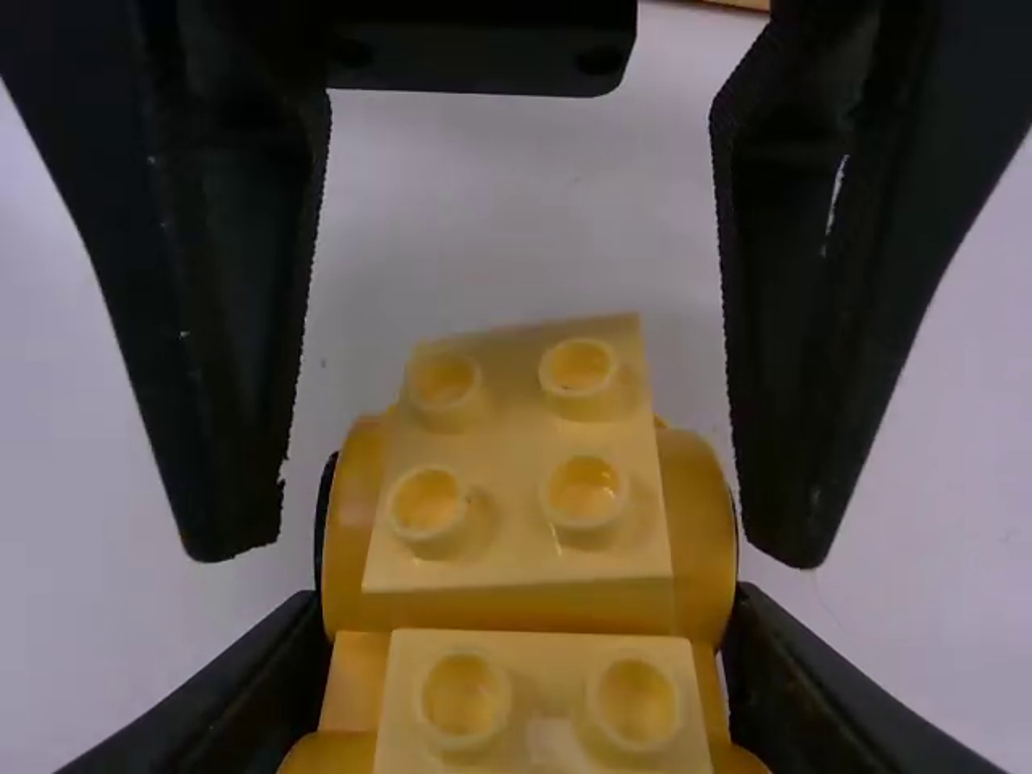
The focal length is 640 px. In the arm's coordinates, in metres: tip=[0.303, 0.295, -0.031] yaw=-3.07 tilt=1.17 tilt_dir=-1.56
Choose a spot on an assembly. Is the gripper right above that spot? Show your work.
Assembly: pixel (524, 482)
Going straight down, the gripper lands at: (522, 626)
Offset right in the picture ≈ -0.004 m
Offset up in the picture ≈ 0.004 m
Picture right, in the arm's axes = (cos(yaw), sin(yaw)) = (cos(-3.07), sin(-3.07)) = (-0.997, -0.072)
Picture up, in the arm's axes = (-sin(yaw), cos(yaw)) = (0.072, -0.997)
Move = offset right × picture right + offset up × picture up = -0.004 × (-0.997, -0.072) + 0.004 × (0.072, -0.997) = (0.004, -0.004) m
Goal = tip + move = (0.303, 0.295) + (0.004, -0.004) = (0.307, 0.291) m
Length of the move = √(0.004² + (-0.004)²) = 0.006 m
Lined up (within 0.02 m)? 0.006 < 0.02, so yes
